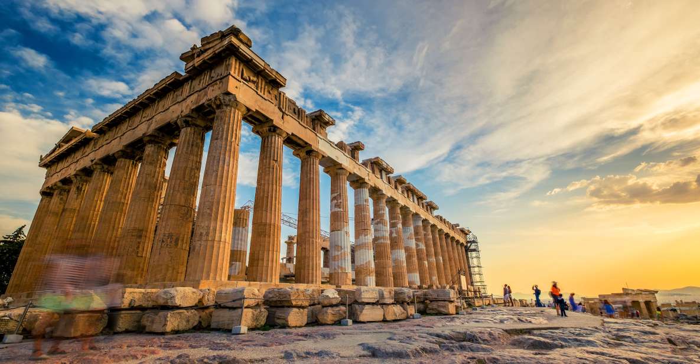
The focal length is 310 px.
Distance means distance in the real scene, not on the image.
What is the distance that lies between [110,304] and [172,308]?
1.39 meters

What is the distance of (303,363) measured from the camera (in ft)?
12.8

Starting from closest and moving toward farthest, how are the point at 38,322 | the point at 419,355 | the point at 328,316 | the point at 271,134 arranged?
the point at 419,355 < the point at 38,322 < the point at 328,316 < the point at 271,134

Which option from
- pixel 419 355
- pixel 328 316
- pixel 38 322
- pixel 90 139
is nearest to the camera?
pixel 419 355

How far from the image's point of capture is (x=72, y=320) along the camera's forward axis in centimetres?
620

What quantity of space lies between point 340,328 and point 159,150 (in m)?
13.3

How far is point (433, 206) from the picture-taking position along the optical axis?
3491 cm

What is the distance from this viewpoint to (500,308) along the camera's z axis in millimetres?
18094

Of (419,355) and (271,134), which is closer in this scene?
(419,355)

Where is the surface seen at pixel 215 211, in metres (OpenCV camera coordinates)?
(-4.83, 1.05, 11.04)

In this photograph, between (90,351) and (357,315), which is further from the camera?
(357,315)

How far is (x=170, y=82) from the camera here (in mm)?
15125

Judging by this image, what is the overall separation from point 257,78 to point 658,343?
1547 centimetres

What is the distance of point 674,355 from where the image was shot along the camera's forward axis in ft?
13.2

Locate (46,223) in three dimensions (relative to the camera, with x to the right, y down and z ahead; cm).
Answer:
(-2114, 290, 2133)

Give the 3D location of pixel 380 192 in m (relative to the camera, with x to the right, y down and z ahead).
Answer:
(2.38, 0.87, 24.25)

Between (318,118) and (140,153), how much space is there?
9948 millimetres

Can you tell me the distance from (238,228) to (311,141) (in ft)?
20.1

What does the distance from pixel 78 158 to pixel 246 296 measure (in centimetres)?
2170

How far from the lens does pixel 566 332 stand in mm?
5922

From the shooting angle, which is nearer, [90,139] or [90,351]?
[90,351]

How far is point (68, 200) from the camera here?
1997 cm

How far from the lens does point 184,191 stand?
1266cm
